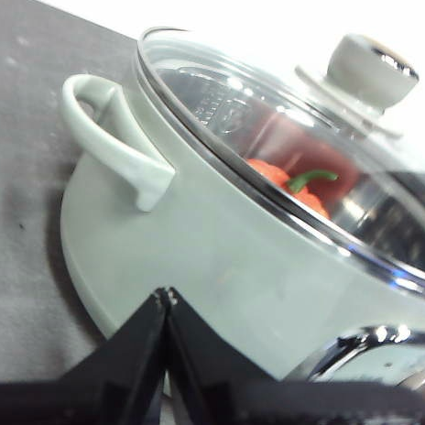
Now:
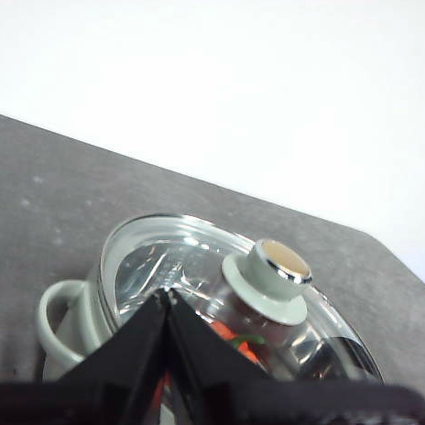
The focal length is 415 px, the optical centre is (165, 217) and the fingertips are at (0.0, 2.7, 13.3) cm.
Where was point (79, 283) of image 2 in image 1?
[107, 83]
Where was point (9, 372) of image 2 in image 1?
[14, 226]
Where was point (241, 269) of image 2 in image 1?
[321, 76]
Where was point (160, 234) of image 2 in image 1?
[199, 66]
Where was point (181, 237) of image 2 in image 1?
[224, 77]
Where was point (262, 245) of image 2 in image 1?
[355, 37]
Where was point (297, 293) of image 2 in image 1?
[401, 95]
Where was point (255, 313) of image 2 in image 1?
[342, 122]
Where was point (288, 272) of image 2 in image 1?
[397, 60]
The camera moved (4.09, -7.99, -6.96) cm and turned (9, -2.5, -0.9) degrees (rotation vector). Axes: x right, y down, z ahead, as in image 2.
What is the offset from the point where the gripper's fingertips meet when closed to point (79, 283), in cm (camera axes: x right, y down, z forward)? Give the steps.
Match in image 1: (107, 83)
Lens distortion: small
Without the rotation = (107, 83) rotated by (-9, 2.5, 0.9) degrees = (129, 152)
Disparity in y = 152 - 283 = -131 px
Pixels from centre = 152 - 217 = -65 px
Depth = (focal length * move down - pixels from centre * move ahead) / disparity = (415 * (-7.99) - (-65) * (-6.96)) / (-131) = (-3315.85 - 452.4) / (-131) = -3768.25 / (-131) = 28.8 cm
Right of the camera = (x - centre x) * depth / focal length = (79 - 165) * 28.8 / 415 = -6.0 cm
Down from the camera = (y - centre y) * depth / focal length = (283 - 217) * 28.8 / 415 = 4.6 cm
Offset = (right, down, depth) - fingertips = (-6.0, 4.6, 28.8) - (0.0, 2.7, 13.3) = (-6.0, 1.9, 15.5) cm
Between the fingers? no
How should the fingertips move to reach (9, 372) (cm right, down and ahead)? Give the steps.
Match in image 1: (14, 226)
Lens distortion: small
Without the rotation = (14, 226) rotated by (-9, 2.5, 0.9) degrees = (31, 289)
Disparity in y = 289 - 372 = -83 px
Pixels from centre = 289 - 217 = 72 px
Depth = (focal length * move down - pixels from centre * move ahead) / disparity = (415 * (-7.99) - 72 * (-6.96)) / (-83) = (-3315.85 - (-501.12)) / (-83) = -2814.73 / (-83) = 33.9 cm
Right of the camera = (x - centre x) * depth / focal length = (9 - 165) * 33.9 / 415 = -12.7 cm
Down from the camera = (y - centre y) * depth / focal length = (372 - 217) * 33.9 / 415 = 12.7 cm
Offset = (right, down, depth) - fingertips = (-12.7, 12.7, 33.9) - (0.0, 2.7, 13.3) = (-12.7, 10.0, 20.6) cm
Between the fingers? no
